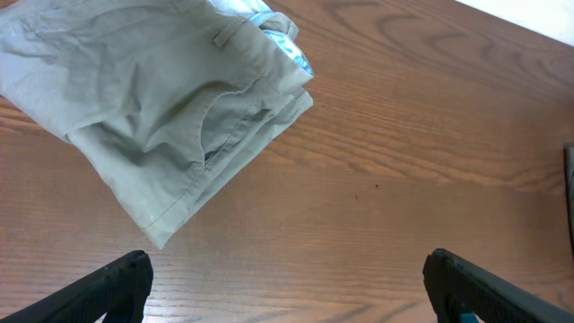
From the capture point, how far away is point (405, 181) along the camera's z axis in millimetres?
445

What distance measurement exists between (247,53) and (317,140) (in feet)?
0.481

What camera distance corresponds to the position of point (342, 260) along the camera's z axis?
389mm

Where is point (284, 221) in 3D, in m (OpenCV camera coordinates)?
(-0.006, 0.075, 0.371)

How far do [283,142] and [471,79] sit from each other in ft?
1.281

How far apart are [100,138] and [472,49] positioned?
61.6cm

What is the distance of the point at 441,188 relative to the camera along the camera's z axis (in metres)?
0.467

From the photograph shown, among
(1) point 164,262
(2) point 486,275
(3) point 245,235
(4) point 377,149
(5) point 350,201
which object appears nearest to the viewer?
(2) point 486,275

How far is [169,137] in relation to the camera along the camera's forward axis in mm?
295

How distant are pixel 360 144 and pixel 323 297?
8.51 inches

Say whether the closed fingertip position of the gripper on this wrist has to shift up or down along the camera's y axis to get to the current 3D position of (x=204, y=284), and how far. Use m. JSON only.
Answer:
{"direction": "down", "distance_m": 0.105}

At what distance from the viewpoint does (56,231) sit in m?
0.289

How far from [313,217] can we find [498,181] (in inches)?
14.40

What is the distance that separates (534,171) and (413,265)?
1.113ft

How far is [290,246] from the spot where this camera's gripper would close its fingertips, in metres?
0.282

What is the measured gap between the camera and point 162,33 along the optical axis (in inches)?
11.72

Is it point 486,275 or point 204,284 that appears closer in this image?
point 486,275

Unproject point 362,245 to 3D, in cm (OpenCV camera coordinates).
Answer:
(10.1, 11.5, 40.3)

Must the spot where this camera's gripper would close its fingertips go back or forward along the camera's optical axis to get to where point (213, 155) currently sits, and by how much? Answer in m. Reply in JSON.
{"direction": "forward", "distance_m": 0.223}

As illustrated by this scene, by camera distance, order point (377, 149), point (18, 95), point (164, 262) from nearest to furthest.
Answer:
point (18, 95)
point (164, 262)
point (377, 149)

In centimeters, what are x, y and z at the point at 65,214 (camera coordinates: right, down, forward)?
(-22.8, 5.4, 29.4)

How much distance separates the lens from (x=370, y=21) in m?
0.468

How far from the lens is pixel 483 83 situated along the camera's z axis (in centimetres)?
53.9

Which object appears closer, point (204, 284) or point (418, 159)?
point (204, 284)

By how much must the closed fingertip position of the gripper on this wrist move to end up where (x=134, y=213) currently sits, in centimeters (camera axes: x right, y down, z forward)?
(-15.1, 1.7, 18.9)

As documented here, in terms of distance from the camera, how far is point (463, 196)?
480 millimetres

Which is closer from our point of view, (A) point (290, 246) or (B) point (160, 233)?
(B) point (160, 233)
